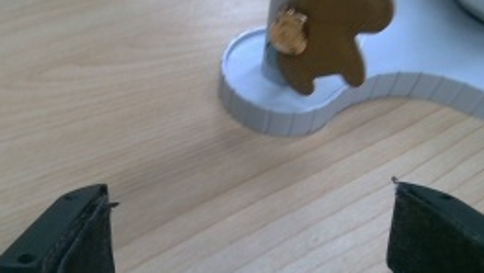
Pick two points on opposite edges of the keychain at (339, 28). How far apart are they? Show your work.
Actual size ≈ 4.0 cm
Edges: (269, 28), (382, 28)
Size in the image = 382 − 269 = 113 px
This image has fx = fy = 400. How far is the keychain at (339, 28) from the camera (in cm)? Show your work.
Distance = focal length × actual size / size in the image = 400 × 4.0 / 113 = 14.2 cm
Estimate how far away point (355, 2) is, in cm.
13.7
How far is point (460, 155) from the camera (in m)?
0.182
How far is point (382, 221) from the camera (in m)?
0.163
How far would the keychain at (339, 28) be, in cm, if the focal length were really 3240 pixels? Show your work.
Distance = focal length × actual size / size in the image = 3240 × 4.0 / 113 = 114.7 cm
